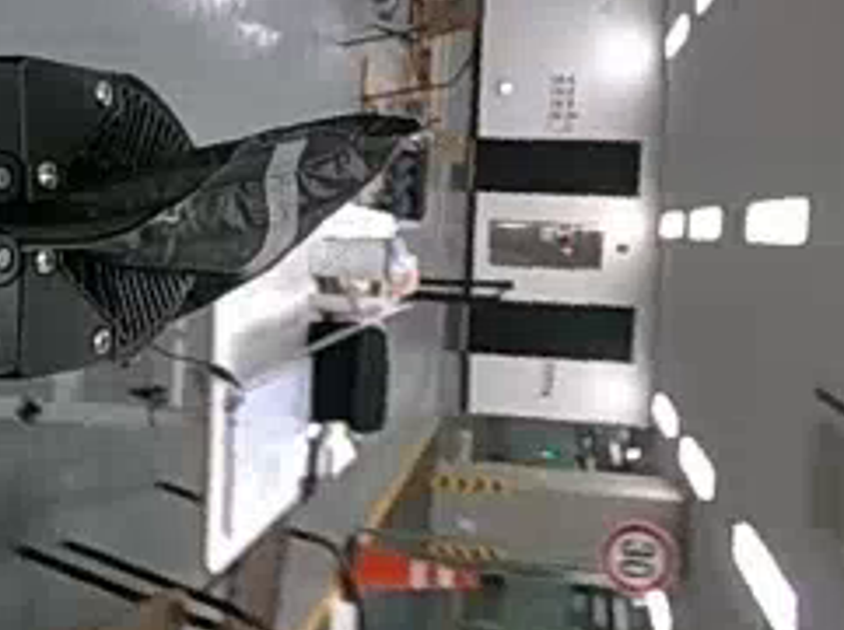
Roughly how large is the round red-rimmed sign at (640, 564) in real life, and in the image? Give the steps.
Physical span: about 44.6 cm
Edges: (640, 523), (640, 593)
Span in the image = 593 - 523 = 70 px
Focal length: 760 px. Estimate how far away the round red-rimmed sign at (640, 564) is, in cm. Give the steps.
Distance = focal length * physical span / span in the image = 760 * 44.6 / 70 = 484.2 cm
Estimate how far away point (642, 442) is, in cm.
921.2
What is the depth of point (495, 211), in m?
9.524
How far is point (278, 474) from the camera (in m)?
1.362
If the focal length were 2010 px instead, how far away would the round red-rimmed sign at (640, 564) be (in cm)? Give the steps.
Distance = focal length * physical span / span in the image = 2010 * 44.6 / 70 = 1280.7 cm
